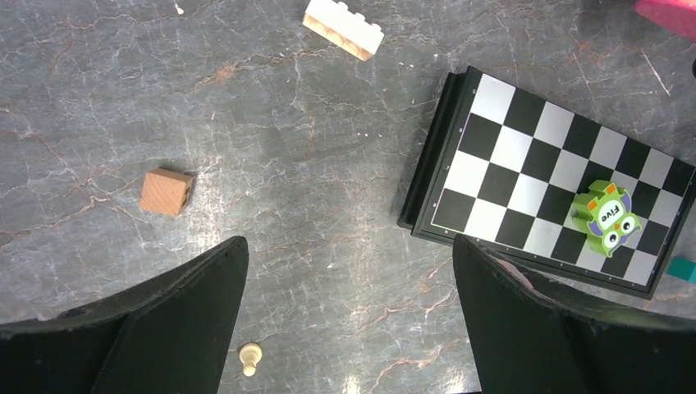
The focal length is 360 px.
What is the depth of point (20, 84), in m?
0.268
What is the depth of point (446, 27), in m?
0.334
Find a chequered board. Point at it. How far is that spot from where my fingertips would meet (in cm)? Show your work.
Where the fingertips would meet: pixel (348, 242), depth ≈ 14.9 cm
Chequered board: pixel (533, 151), depth ≈ 33.6 cm
Forward = object depth - fingertip depth = 33.6 - 14.9 = 18.7 cm
Right of the fingertips ≈ 17.3 cm
Down from the fingertips ≈ -6.3 cm
Distance = √(forward² + right² + down²) = √(18.7² + 17.3² + (-6.3)²) = 26.2 cm
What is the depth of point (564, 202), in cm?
35.5
